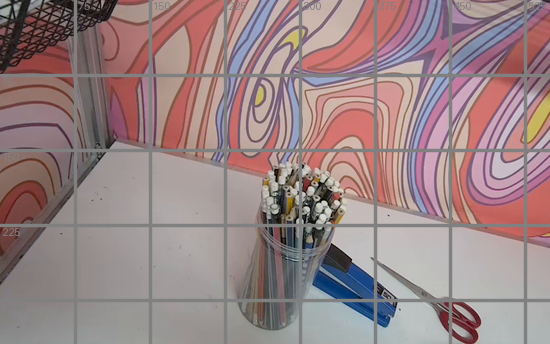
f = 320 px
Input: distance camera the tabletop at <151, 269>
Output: 42.6 cm.
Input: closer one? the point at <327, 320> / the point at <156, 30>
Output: The point at <327, 320>.
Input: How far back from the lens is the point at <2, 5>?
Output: 18.9 cm.
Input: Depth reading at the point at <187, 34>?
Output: 52.0 cm.
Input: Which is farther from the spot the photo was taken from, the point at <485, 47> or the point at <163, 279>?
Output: The point at <485, 47>.
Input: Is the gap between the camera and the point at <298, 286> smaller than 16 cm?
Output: Nope.
